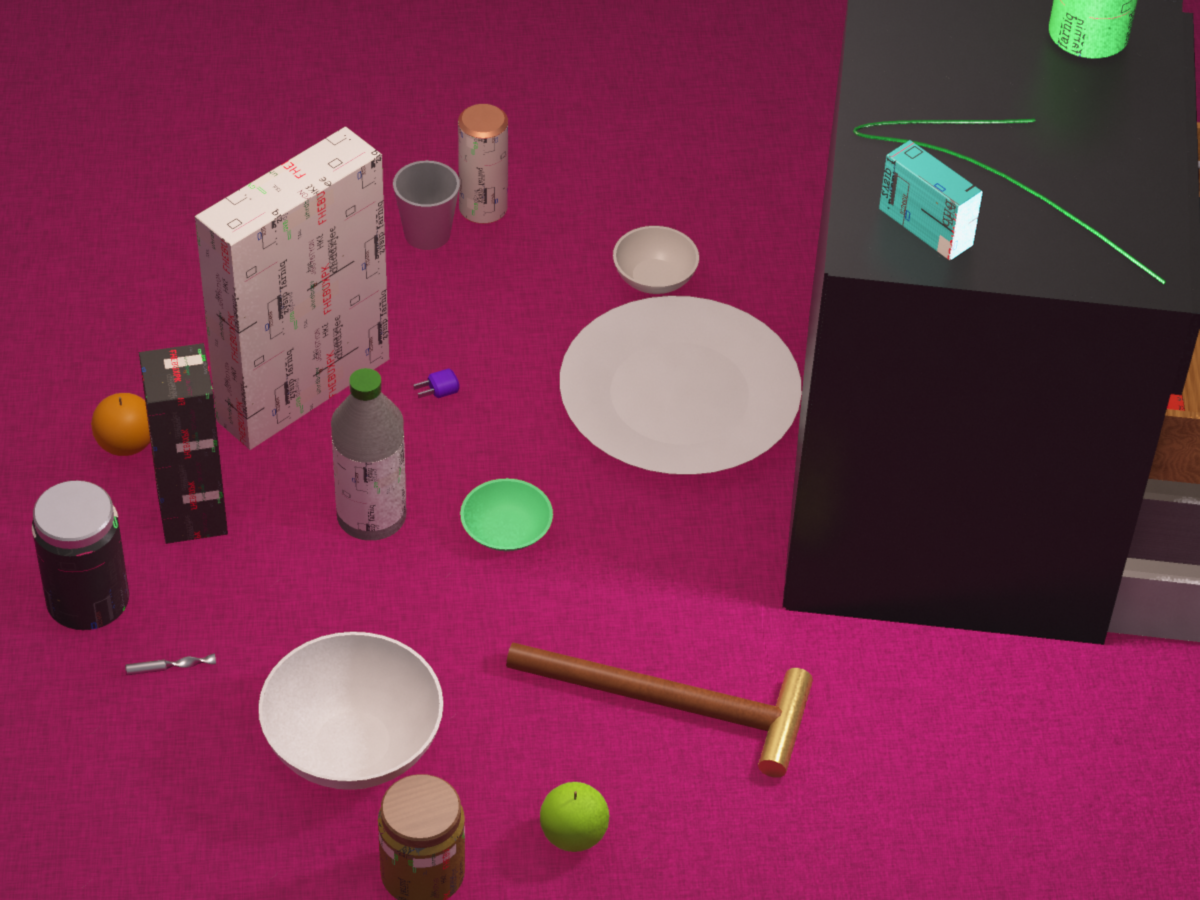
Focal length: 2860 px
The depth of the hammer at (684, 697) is 268 cm.
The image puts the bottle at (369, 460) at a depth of 273 cm.
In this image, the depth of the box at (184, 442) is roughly 271 cm.
